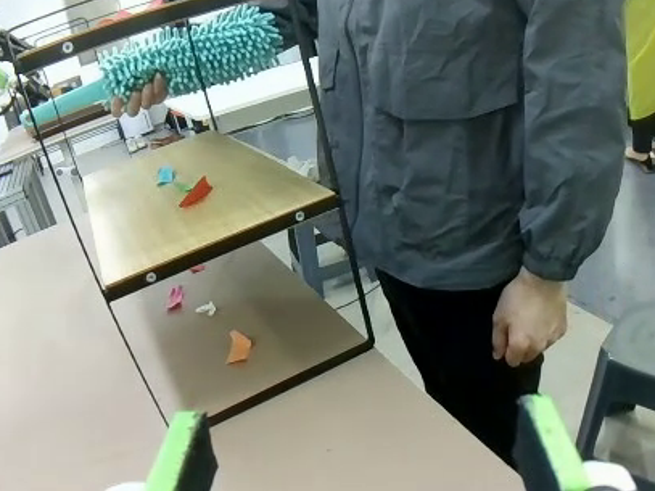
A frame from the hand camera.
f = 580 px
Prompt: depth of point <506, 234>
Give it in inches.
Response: 24

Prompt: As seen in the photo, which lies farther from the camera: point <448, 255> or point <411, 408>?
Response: point <448, 255>

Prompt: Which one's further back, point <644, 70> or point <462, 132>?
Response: point <644, 70>

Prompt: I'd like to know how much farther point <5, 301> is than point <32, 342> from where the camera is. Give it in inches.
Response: 5

